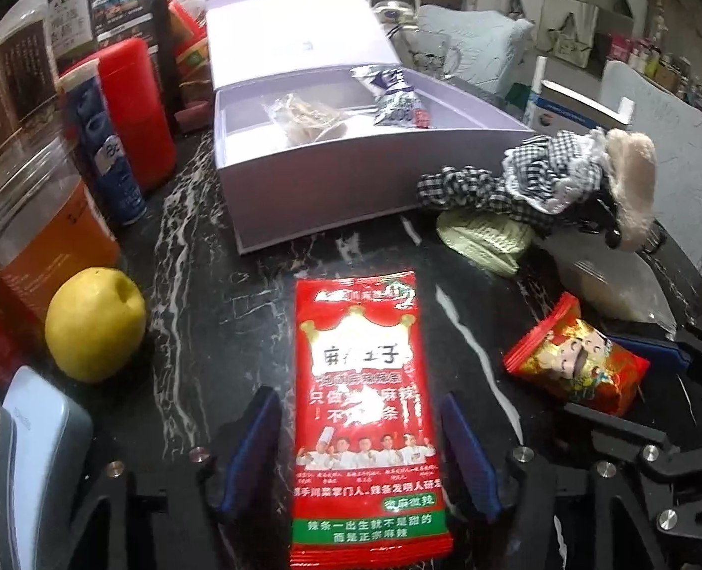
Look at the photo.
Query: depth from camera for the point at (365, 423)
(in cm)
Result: 10.5 cm.
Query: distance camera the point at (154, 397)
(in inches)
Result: 4.7 in.
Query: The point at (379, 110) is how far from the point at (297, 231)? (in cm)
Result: 18.8 cm.
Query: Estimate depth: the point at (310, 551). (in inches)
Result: 2.9 in.
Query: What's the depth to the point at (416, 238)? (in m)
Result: 0.184 m.
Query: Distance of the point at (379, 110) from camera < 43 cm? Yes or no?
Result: Yes.
